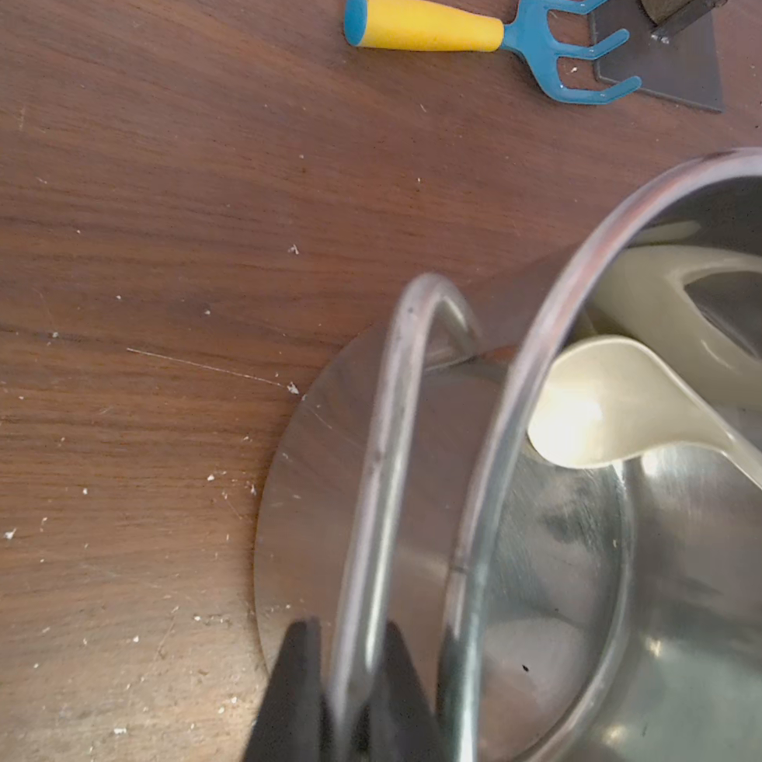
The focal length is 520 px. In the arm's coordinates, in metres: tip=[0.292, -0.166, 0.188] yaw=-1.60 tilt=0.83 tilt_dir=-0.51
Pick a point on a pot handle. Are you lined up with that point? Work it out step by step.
Pot handle: pixel (371, 476)
Where the gripper would land if it went straight down: (176, 524)
Offset right in the picture: about -0.002 m
Offset up in the picture: about 0.024 m
Picture right, in the arm's axes = (cos(yaw), sin(yaw)) = (cos(-1.60), sin(-1.60)) = (-0.029, -1.000)
Picture up, in the arm's axes = (-sin(yaw), cos(yaw)) = (1.000, -0.029)
Move = offset right * picture right + offset up * picture up = -0.002 * (-0.029, -1.000) + 0.024 * (1.000, -0.029) = (0.024, 0.001) m
Target = tip + move = (0.292, -0.166) + (0.024, 0.001) = (0.316, -0.165) m
Length of the move = sqrt(0.024^2 + 0.001^2) = 0.024 m
Lined up (within 0.02 m)? 0.024 >= 0.02, so no
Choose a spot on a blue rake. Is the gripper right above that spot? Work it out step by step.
Blue rake: pixel (480, 37)
Where the gripper would land if it went straight down: (176, 524)
Offset right in the picture: about 0.159 m
Offset up in the picture: about 0.267 m
Picture right, in the arm's axes = (cos(yaw), sin(yaw)) = (cos(-1.60), sin(-1.60)) = (-0.029, -1.000)
Picture up, in the arm's axes = (-sin(yaw), cos(yaw)) = (1.000, -0.029)
Move = offset right * picture right + offset up * picture up = 0.159 * (-0.029, -1.000) + 0.267 * (1.000, -0.029) = (0.262, -0.167) m
Target = tip + move = (0.292, -0.166) + (0.262, -0.167) = (0.554, -0.333) m
Length of the move = sqrt(0.262^2 + (-0.167)^2) = 0.311 m
Lined up (within 0.02 m)? 0.311 >= 0.02, so no
